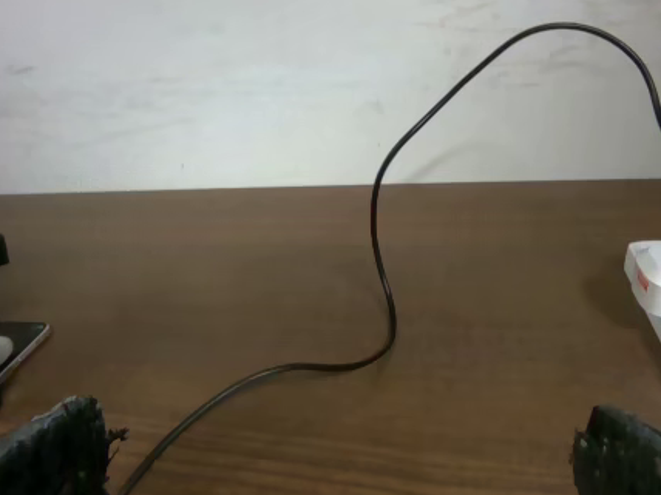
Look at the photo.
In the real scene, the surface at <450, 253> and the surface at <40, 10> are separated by 22.1 inches, point to point.
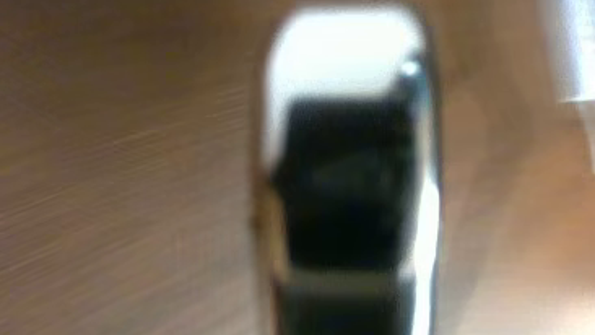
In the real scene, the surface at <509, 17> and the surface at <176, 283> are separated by 12.8 inches, point to point.
